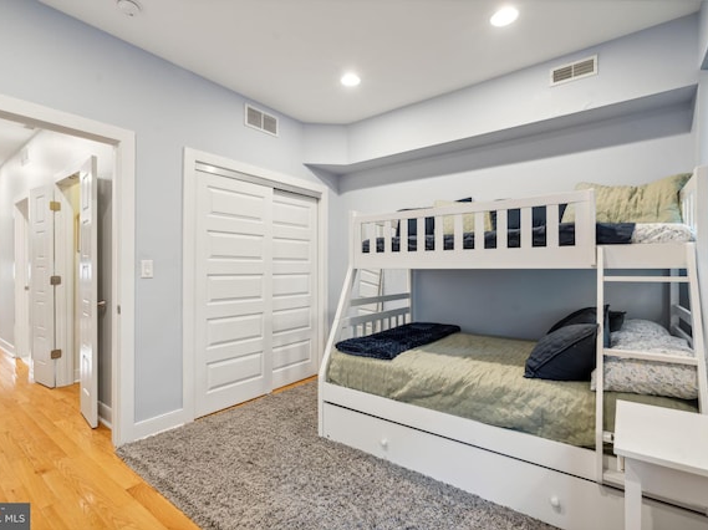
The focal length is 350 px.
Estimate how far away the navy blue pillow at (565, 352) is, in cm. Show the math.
Edges: (525, 361), (596, 361)
Actual span ≈ 32.7 cm
Span in pixels = 596 - 525 = 71 px
Depth = focal length · actual span / span in pixels = 350 · 32.7 / 71 = 161.2 cm
